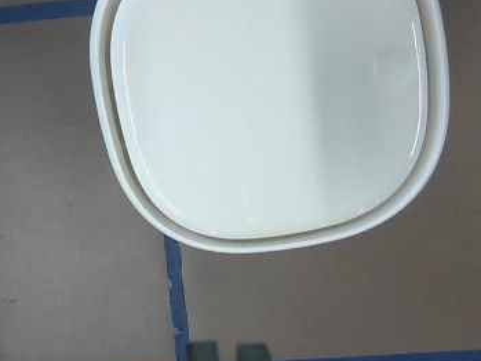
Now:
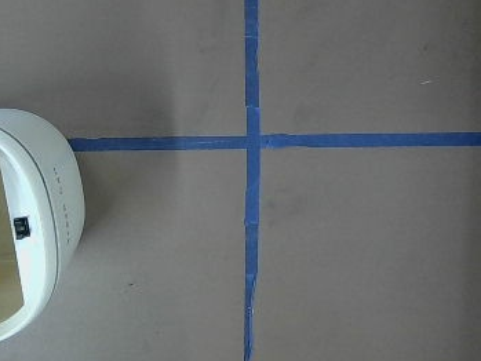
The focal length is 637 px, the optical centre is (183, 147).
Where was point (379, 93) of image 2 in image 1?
out of view
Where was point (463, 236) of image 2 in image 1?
out of view
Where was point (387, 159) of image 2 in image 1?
out of view
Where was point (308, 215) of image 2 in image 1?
out of view
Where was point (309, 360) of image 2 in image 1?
out of view
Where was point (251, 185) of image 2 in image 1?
out of view
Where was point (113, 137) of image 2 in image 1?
out of view
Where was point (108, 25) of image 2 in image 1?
out of view
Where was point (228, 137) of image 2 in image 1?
out of view
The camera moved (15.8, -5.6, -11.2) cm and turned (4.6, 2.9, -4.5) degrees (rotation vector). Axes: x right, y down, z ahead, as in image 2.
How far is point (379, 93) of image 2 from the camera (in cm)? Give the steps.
Same point in image 1: out of view, so can't triangulate
Depth by eye ≈ 45.9 cm
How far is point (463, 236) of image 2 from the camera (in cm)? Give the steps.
Same point in image 1: out of view, so can't triangulate
Depth by eye ≈ 47.2 cm
